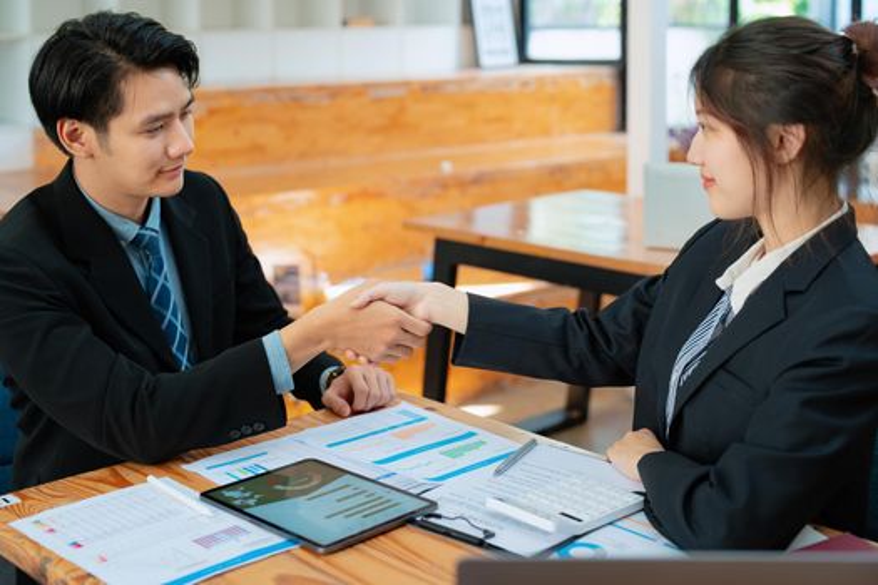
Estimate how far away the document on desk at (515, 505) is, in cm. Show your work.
Opposite edges: (416, 520), (642, 495)
True size parallel to the image plane ≈ 26.0 cm
Apparent size = sqrt((642 - 416)^2 + (520 - 495)^2) = 227 px
Focal length ≈ 1740 px
Distance from the camera = focal length * true size / apparent size = 1740 * 26.0 / 227 = 199.3 cm
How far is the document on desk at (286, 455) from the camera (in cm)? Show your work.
Opposite edges: (188, 471), (414, 480)
True size parallel to the image plane ≈ 27.0 cm
Apparent size = sqrt((414 - 188)^2 + (480 - 471)^2) = 226 px
Distance from the camera = focal length * true size / apparent size = 1740 * 27.0 / 226 = 207.9 cm
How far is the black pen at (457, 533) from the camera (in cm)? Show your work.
Opposite edges: (420, 515), (491, 538)
True size parallel to the image plane ≈ 7.9 cm
Apparent size = sqrt((491 - 420)^2 + (538 - 515)^2) = 75 px
Distance from the camera = focal length * true size / apparent size = 1740 * 7.9 / 75 = 183.3 cm
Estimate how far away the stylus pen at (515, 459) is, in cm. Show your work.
Opposite edges: (494, 475), (535, 439)
True size parallel to the image plane ≈ 6.6 cm
Apparent size = sqrt((535 - 494)^2 + (475 - 439)^2) = 55 px
Distance from the camera = focal length * true size / apparent size = 1740 * 6.6 / 55 = 208.8 cm
